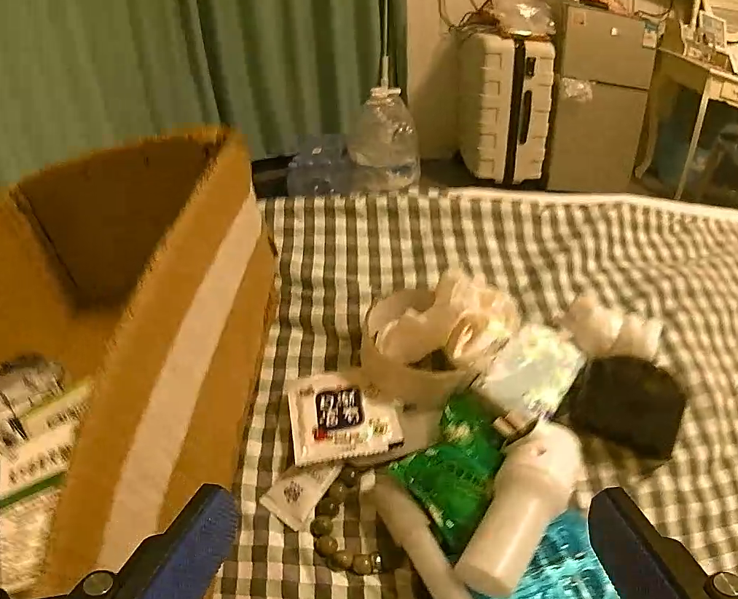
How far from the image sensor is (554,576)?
171 millimetres

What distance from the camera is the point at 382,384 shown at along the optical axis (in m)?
0.249

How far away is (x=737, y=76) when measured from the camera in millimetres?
1172

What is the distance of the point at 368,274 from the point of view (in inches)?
13.55

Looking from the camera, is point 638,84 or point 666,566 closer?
point 666,566

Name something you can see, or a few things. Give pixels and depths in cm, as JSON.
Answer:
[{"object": "cardboard box", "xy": [87, 318], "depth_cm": 33.5}, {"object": "teal blister pack", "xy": [560, 594], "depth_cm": 16.3}, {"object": "white bottle", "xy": [524, 507], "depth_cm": 18.0}, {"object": "black pouch", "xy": [629, 405], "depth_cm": 22.0}, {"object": "tissue pack", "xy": [531, 365], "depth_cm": 25.0}, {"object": "white plastic bag", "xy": [436, 332], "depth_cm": 24.1}]

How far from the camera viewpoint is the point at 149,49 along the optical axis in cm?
132.0

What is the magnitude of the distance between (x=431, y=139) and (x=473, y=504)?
74.14 inches

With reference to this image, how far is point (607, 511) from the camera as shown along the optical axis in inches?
3.31

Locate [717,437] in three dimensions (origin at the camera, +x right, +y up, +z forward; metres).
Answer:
(0.228, -0.083, 0.217)

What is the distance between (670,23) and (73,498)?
2221 mm

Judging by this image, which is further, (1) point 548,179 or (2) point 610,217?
(1) point 548,179

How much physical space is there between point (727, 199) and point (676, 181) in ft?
0.825

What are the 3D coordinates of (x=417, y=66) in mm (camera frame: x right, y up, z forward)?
(179, 984, 1689)

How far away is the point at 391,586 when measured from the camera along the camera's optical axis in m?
0.189

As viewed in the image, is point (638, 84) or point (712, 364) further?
point (638, 84)

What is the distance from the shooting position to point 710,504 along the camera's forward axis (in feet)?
0.617

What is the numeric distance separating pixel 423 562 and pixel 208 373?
13.8 cm
